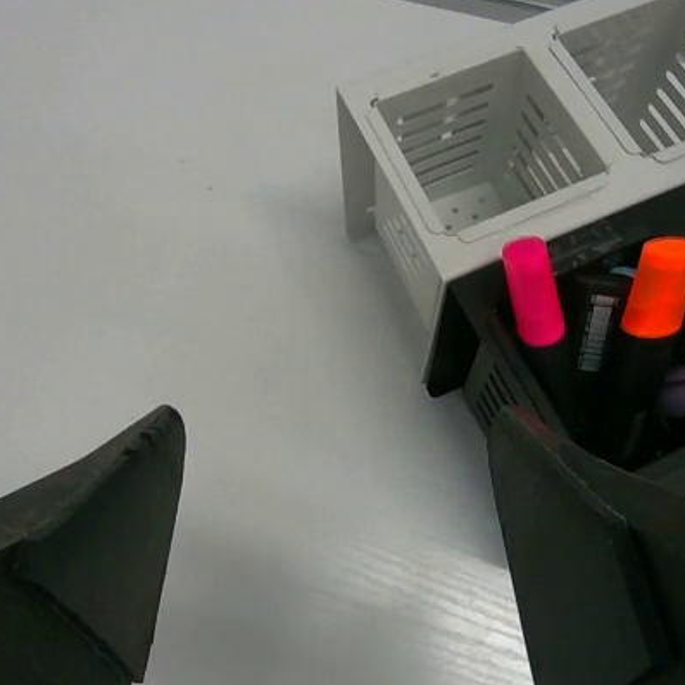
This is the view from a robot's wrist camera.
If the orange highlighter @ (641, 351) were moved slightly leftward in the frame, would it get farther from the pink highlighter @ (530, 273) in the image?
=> No
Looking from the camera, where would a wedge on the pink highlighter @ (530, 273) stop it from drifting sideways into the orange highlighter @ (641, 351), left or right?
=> Right
